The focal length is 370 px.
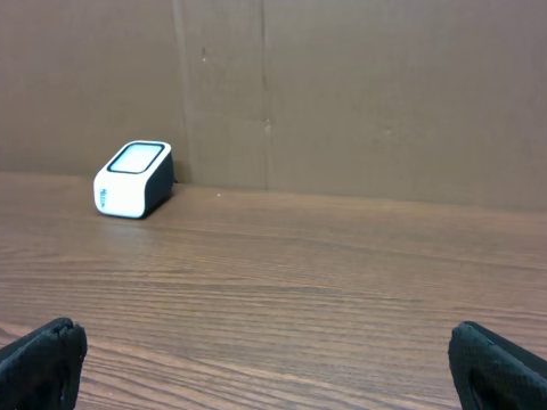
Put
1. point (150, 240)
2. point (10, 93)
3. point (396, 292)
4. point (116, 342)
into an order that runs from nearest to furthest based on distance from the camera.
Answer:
1. point (116, 342)
2. point (396, 292)
3. point (150, 240)
4. point (10, 93)

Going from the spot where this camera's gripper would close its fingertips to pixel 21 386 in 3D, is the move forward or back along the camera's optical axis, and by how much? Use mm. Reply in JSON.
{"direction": "back", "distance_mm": 23}

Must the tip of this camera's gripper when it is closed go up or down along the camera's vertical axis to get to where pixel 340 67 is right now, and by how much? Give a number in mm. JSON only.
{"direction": "up", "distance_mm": 238}

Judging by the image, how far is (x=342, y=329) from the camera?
35.1 cm

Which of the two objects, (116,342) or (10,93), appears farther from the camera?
(10,93)

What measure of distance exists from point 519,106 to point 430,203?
18.5 cm

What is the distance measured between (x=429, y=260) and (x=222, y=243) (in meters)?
0.264

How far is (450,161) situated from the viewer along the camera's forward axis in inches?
22.29

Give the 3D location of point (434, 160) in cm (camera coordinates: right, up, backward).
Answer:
(25.1, 7.0, -57.2)

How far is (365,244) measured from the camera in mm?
490

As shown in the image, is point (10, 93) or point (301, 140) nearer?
point (301, 140)

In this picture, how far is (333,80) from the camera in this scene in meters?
0.555

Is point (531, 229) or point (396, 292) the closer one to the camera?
point (396, 292)

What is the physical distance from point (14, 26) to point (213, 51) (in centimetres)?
38.9

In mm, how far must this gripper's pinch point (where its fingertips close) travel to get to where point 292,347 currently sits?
255

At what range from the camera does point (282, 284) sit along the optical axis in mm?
416

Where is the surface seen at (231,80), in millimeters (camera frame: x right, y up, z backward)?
(-67, 201, -593)

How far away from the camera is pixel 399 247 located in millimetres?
479

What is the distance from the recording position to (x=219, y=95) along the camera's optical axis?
610mm

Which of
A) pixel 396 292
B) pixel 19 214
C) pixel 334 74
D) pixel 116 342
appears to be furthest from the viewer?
pixel 19 214

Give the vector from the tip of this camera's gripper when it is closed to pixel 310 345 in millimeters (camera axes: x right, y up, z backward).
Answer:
(33, -93, -239)

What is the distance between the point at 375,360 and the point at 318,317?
6.9cm

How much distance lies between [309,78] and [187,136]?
0.240m

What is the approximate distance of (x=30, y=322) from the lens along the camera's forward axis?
365 millimetres

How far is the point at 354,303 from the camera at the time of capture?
1.260 feet

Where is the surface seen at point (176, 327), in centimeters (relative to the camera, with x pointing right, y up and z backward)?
(-9.4, -11.8, -35.6)

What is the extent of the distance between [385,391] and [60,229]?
48.7 cm
